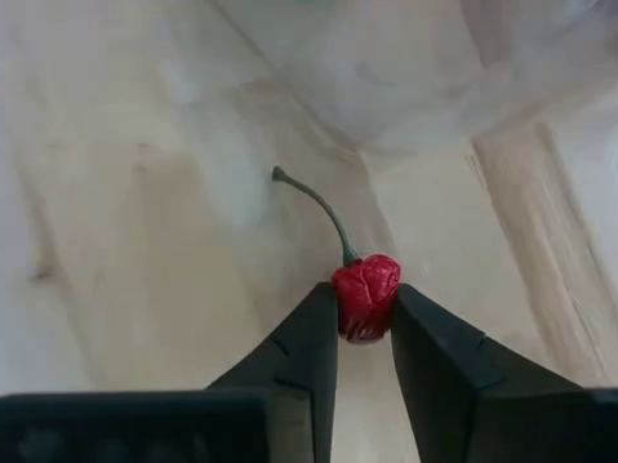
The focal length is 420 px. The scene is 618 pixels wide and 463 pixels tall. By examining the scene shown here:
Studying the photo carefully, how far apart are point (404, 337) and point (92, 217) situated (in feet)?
0.292

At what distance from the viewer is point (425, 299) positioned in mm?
93

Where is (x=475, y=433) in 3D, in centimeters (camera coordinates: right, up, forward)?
(2.4, -3.0, 6.0)

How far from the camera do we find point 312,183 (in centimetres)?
11.9

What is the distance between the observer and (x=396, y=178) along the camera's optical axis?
4.68 inches

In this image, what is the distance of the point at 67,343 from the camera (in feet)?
0.389

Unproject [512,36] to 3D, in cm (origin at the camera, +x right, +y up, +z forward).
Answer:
(6.0, 5.7, 11.9)

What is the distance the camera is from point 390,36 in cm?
11.8

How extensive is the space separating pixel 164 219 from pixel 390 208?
6.3cm

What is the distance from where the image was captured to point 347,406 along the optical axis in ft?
0.391

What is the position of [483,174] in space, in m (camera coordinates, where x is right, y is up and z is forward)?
(0.051, 0.016, 0.119)

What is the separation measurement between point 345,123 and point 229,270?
0.172ft

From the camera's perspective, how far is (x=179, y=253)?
119mm

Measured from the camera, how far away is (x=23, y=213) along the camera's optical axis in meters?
0.118

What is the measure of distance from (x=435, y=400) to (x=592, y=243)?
0.080 m

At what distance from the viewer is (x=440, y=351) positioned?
71 mm

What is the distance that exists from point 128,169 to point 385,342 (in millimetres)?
86

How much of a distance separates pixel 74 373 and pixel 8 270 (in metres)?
0.033
